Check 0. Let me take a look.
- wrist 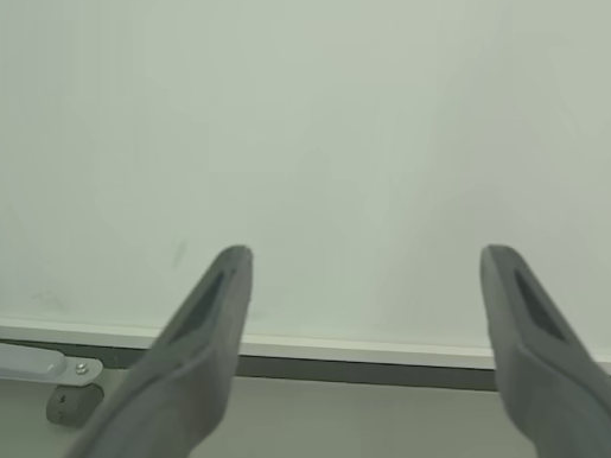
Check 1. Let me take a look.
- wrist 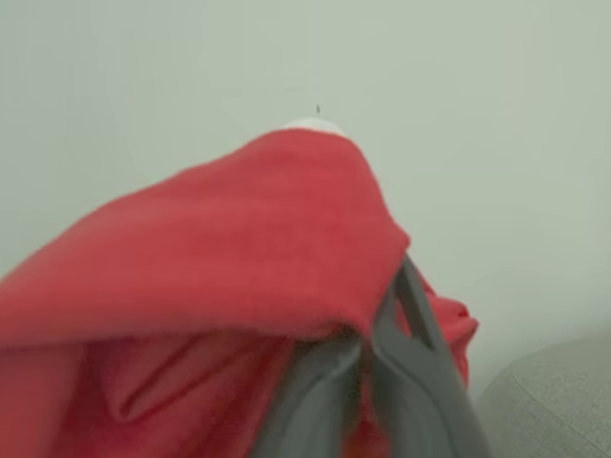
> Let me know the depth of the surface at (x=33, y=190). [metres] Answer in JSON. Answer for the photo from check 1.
{"estimate_m": 0.534}
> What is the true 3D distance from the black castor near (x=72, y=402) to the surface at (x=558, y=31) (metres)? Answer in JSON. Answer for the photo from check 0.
{"estimate_m": 0.663}
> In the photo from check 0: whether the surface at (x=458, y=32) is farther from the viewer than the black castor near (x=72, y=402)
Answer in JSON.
{"estimate": false}
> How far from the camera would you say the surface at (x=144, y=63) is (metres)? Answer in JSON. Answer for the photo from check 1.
{"estimate_m": 0.539}
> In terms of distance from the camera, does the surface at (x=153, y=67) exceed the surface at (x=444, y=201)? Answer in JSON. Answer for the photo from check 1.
{"estimate": false}
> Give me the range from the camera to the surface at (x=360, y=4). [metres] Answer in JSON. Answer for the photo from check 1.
{"estimate_m": 0.595}
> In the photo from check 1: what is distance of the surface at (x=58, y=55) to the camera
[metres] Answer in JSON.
{"estimate_m": 0.511}
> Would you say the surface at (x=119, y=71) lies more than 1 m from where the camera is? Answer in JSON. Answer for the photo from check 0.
{"estimate": false}
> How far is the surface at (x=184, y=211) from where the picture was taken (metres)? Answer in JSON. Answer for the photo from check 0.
{"estimate_m": 0.678}
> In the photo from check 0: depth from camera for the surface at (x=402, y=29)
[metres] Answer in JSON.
{"estimate_m": 0.554}
